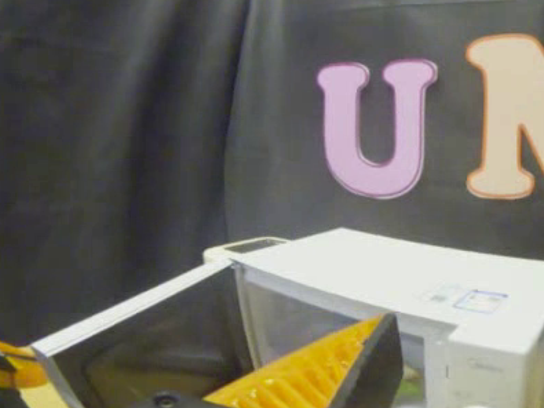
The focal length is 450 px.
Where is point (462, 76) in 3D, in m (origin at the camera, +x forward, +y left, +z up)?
(0.728, -0.343, 0.270)

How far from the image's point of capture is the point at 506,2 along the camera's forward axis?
2.123 feet

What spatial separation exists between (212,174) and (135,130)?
25.3cm

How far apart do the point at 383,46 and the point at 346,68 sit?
98mm

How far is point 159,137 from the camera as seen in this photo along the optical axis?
40.74 inches

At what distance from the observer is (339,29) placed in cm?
92.9

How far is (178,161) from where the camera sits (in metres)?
1.077

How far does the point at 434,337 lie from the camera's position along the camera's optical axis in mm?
419

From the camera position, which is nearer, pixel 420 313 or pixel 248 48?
pixel 420 313

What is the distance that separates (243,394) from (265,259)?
0.520 m

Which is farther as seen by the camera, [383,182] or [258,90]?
[258,90]

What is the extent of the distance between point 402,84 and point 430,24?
0.151 m

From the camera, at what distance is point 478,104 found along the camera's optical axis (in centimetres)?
71.2

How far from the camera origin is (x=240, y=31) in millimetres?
1162

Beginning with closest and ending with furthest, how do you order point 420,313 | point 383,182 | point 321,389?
1. point 321,389
2. point 420,313
3. point 383,182

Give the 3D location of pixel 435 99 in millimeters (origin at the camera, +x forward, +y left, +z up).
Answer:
(774, -307, 225)

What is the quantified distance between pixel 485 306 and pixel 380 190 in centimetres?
47.8

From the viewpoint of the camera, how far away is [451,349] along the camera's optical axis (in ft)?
1.246

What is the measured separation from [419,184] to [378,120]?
6.72 inches

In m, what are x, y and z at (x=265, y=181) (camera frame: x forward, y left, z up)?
(1.133, 0.017, 0.063)

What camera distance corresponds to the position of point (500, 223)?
28.25 inches

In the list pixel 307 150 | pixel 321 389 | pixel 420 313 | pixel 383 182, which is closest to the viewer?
pixel 321 389

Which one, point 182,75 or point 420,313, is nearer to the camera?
point 420,313
